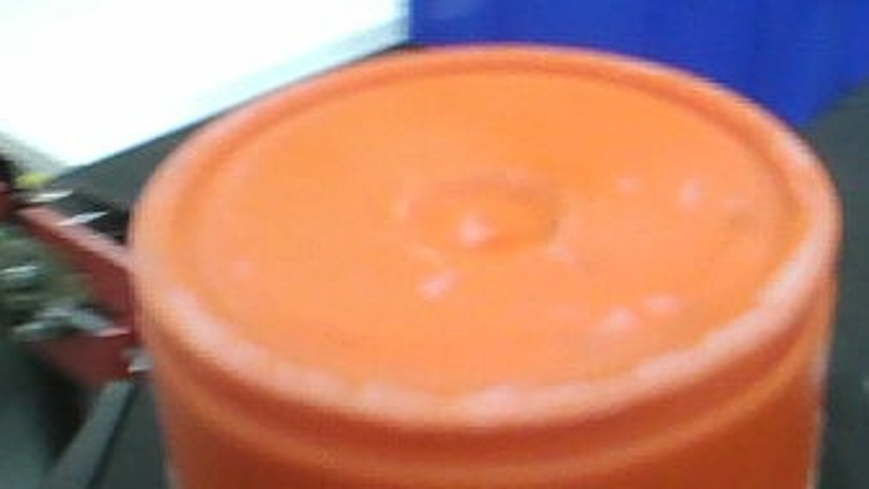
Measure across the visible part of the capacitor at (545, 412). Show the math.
Real size: about 4.0 cm
Edge pixels: (159, 412), (823, 412)
Apparent size = 823 - 159 = 664 px
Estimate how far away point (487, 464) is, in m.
0.07
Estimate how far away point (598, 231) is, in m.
0.08
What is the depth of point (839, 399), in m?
0.10
